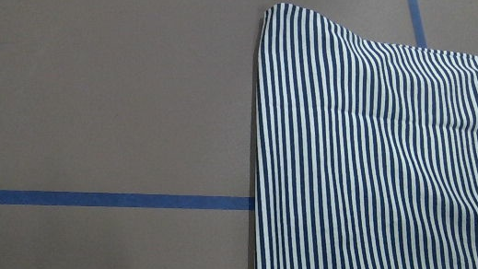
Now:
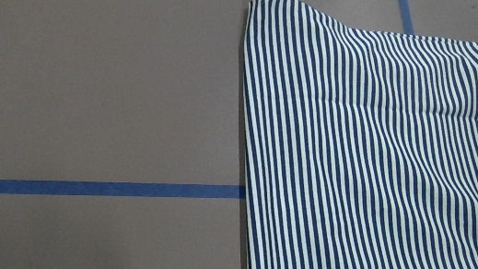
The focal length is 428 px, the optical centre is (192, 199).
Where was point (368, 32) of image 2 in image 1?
[383, 45]
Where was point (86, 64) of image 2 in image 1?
[99, 74]
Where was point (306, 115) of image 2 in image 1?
[318, 125]
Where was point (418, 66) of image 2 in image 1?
[432, 80]
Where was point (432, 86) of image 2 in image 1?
[446, 99]
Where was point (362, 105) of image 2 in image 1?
[375, 116]
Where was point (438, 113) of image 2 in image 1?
[451, 127]
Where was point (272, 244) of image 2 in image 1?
[279, 253]
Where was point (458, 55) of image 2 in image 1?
[473, 70]
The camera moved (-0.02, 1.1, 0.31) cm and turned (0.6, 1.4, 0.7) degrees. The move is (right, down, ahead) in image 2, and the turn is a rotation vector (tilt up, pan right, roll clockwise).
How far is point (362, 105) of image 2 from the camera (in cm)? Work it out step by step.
Same point in image 1: (375, 116)
Lens distortion: small
Without the rotation = (375, 116) rotated by (-0.6, -1.4, -0.7) degrees = (361, 119)
Disparity in y = 119 - 105 = 14 px
Pixels from centre = 119 - 199 = -80 px
Depth = (focal length * move down - pixels from centre * move ahead) / disparity = (428 * 1.1 - (-80) * 0.31) / 14 = (470.8 - (-24.8)) / 14 = 495.6 / 14 = 35.4 cm
